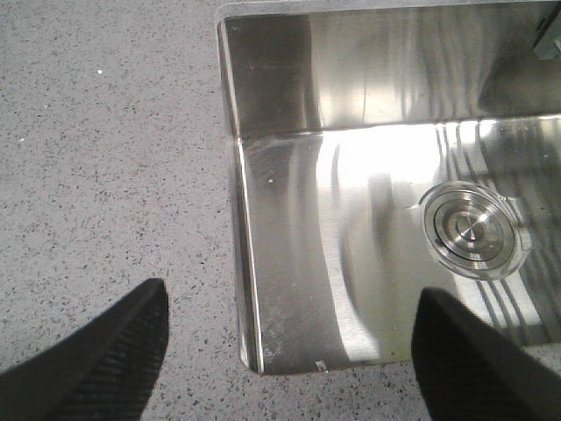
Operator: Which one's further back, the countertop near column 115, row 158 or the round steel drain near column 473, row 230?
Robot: the round steel drain
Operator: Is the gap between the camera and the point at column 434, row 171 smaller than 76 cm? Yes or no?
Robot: yes
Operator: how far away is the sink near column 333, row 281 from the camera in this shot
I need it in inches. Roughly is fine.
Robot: about 19 in
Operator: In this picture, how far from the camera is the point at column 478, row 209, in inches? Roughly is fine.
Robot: about 22 in
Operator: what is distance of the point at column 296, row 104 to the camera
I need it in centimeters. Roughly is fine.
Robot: about 56 cm
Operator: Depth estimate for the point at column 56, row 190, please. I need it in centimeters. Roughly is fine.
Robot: about 31 cm
